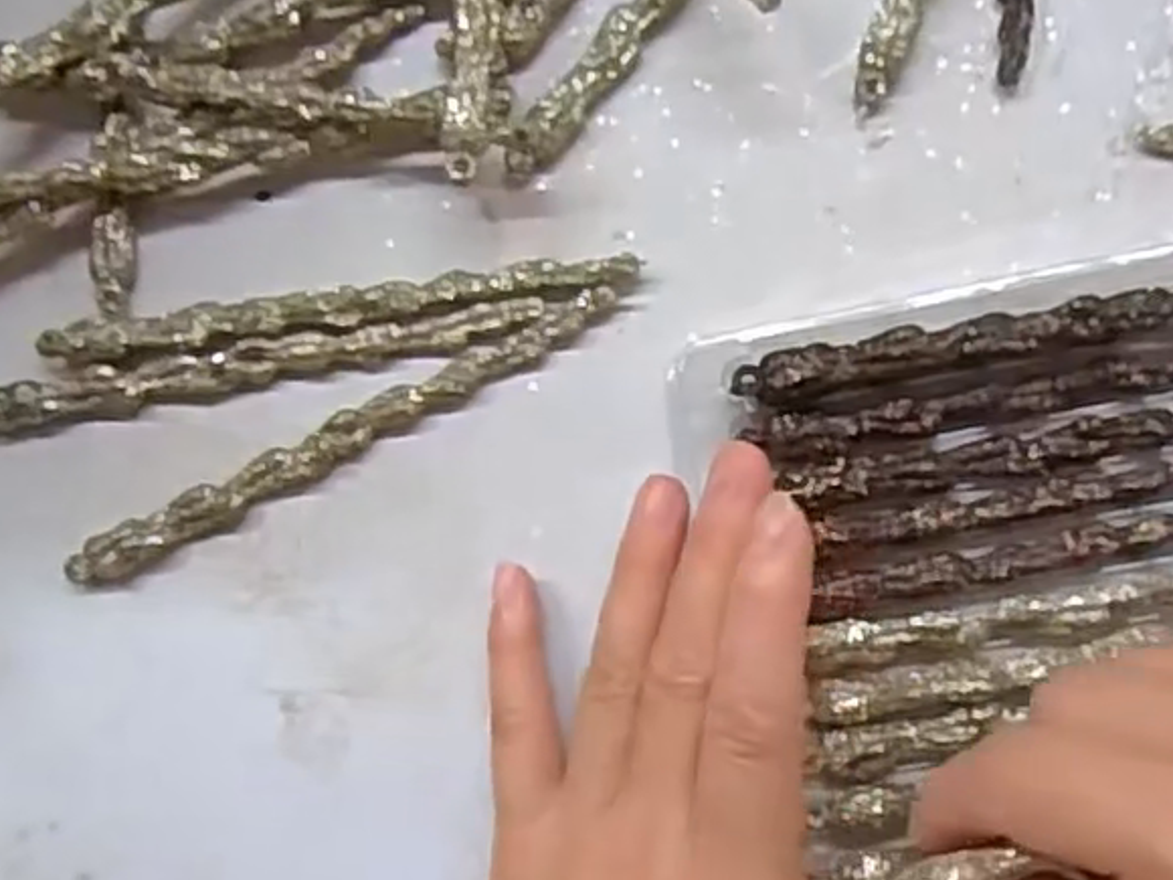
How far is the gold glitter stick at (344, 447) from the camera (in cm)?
31.9
